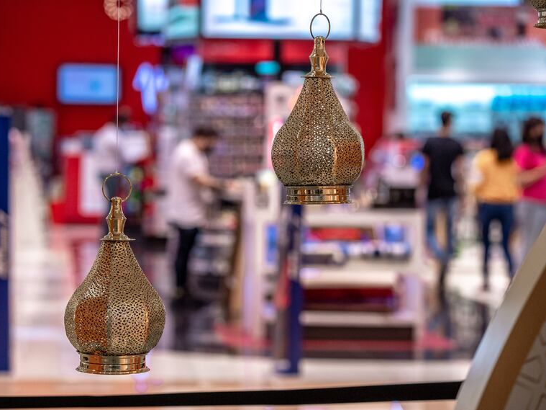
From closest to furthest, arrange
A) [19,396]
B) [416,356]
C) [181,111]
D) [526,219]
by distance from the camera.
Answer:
[19,396], [416,356], [526,219], [181,111]

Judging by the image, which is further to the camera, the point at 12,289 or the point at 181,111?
the point at 181,111

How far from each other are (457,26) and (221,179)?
433 inches

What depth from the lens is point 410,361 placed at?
11858mm

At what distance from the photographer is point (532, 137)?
15.3 meters

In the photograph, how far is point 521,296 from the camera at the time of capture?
4.33 m

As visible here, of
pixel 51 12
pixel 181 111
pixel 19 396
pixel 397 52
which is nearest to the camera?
pixel 19 396

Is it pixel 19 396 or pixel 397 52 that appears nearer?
pixel 19 396

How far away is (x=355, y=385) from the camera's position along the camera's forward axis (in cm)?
622

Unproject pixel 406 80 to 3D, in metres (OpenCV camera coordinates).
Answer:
(2.34, -2.18, 30.59)

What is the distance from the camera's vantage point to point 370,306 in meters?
13.6

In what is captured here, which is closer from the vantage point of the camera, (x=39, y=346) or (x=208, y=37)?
(x=39, y=346)

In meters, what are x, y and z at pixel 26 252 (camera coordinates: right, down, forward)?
(-3.30, 0.64, 23.38)

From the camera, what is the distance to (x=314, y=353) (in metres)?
12.3

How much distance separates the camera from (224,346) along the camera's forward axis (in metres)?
12.7

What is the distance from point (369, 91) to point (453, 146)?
22195mm

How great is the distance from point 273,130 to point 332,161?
889 centimetres

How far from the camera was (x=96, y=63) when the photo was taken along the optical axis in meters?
40.5

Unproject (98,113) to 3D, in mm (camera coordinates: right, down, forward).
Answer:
(-4110, -2148, 41051)

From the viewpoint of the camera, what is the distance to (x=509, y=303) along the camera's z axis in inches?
174

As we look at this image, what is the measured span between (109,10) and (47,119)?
2896 mm

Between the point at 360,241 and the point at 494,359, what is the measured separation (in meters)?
9.12

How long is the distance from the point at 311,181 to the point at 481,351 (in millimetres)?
649
